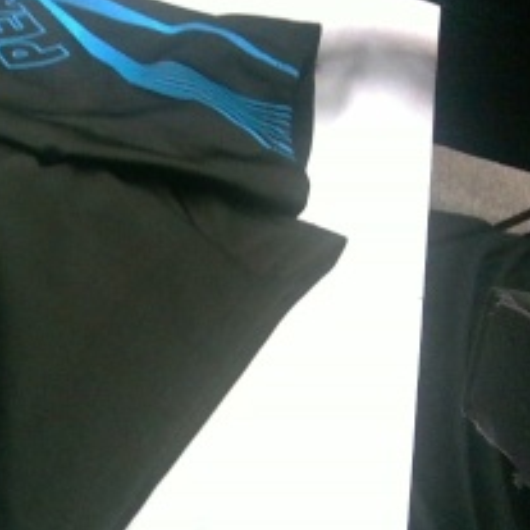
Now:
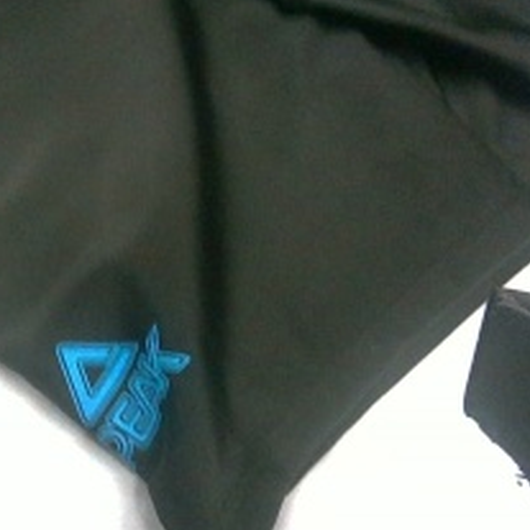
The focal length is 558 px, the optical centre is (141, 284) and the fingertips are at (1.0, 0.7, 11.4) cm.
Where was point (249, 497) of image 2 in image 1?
out of view
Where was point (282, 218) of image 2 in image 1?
[54, 334]
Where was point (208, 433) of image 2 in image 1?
out of view
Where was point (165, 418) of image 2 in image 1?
out of view
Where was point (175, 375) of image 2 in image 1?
out of view
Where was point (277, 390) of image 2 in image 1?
[58, 493]
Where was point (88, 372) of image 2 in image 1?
out of view
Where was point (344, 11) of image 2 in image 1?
[93, 157]
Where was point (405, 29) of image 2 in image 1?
[147, 166]
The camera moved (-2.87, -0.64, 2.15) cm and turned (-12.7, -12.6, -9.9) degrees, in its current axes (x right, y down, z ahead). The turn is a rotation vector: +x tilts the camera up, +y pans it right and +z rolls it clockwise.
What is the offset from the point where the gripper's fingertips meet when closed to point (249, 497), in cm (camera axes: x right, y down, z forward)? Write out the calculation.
Same point in image 1: out of view, so can't triangulate
Estimated depth ~ 12.2 cm
Right of the camera = (x - centre x) * depth / focal length = (249 - 141) * 12.2 / 558 = 2.4 cm
Down from the camera = (y - centre y) * depth / focal length = (497 - 284) * 12.2 / 558 = 4.7 cm
Offset = (right, down, depth) - fingertips = (2.4, 4.7, 12.2) - (1.0, 0.7, 11.4) = (1.4, 4.0, 0.8) cm
Between the fingers? no
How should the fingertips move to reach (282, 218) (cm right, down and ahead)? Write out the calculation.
Same point in image 1: (54, 334)
Lens distortion: small
Without the rotation = (54, 334) rotated by (12.7, 12.6, 9.9) degrees = (181, 205)
Shift in x = 181 - 282 = -101 px
Pixels from centre = 181 - 141 = 40 px
Depth = (focal length * move right - pixels from centre * move ahead) / shift = (558 * (-2.87) - 40 * 2.15) / (-101) = (-1601.46 - 86) / (-101) = -1687.46 / (-101) = 16.7 cm
Right of the camera = (x - centre x) * depth / focal length = (282 - 141) * 16.7 / 558 = 4.2 cm
Down from the camera = (y - centre y) * depth / focal length = (218 - 284) * 16.7 / 558 = -2.0 cm
Offset = (right, down, depth) - fingertips = (4.2, -2.0, 16.7) - (1.0, 0.7, 11.4) = (3.2, -2.7, 5.3) cm
Between the fingers? no
